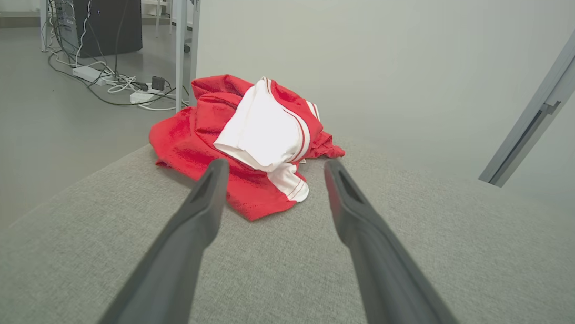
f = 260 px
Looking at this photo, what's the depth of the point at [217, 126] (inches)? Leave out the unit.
11.9

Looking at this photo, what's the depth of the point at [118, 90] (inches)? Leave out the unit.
64.0

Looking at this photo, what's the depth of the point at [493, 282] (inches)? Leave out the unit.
9.7

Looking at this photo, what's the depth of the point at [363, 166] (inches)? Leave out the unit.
15.2

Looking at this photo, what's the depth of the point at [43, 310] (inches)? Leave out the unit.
6.4

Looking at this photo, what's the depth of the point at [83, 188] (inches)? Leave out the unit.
10.0

